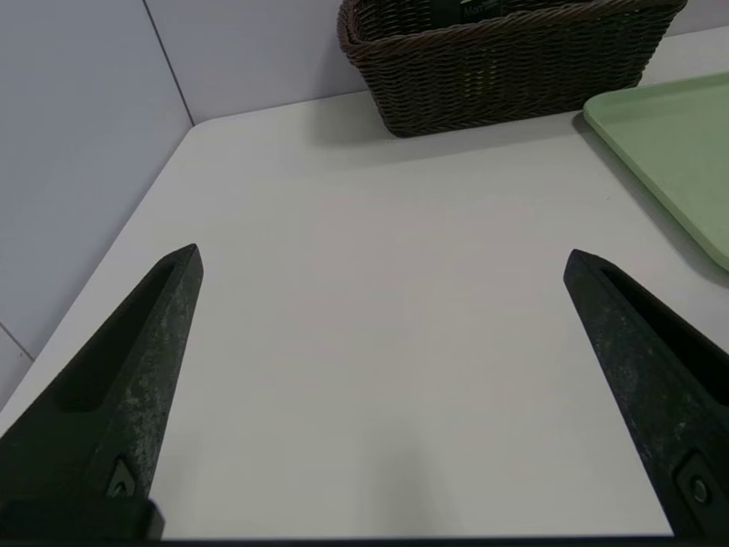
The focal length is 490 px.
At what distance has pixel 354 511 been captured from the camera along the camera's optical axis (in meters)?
0.207

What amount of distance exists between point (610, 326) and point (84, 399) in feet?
0.329

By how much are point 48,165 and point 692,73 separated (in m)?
0.583

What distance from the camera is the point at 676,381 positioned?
0.269 ft

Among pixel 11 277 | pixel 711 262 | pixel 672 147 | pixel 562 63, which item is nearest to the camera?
pixel 711 262

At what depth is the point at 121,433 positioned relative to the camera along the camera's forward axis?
74mm

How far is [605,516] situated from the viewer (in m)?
0.189

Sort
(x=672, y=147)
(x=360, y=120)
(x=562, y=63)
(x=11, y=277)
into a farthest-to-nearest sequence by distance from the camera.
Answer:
1. (x=360, y=120)
2. (x=562, y=63)
3. (x=672, y=147)
4. (x=11, y=277)

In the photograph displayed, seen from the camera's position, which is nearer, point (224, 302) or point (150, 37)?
point (224, 302)

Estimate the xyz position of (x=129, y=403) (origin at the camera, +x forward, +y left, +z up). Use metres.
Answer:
(0.077, 0.038, -0.021)

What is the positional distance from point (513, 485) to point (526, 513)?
0.040 feet

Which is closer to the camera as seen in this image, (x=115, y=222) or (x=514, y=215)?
(x=514, y=215)

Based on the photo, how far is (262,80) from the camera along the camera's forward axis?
0.609 metres

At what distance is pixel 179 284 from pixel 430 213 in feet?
0.941

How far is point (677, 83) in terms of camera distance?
44.1 cm

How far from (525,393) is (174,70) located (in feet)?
1.862

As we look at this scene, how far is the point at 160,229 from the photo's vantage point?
0.431m

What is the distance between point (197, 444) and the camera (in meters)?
0.247

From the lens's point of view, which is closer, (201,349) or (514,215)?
(201,349)

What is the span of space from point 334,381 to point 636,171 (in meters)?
0.262

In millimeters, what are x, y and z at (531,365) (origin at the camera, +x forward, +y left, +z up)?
(250, -84, -47)

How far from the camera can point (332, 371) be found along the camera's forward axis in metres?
0.269

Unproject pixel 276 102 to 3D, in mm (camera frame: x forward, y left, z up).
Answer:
(627, 114, 219)
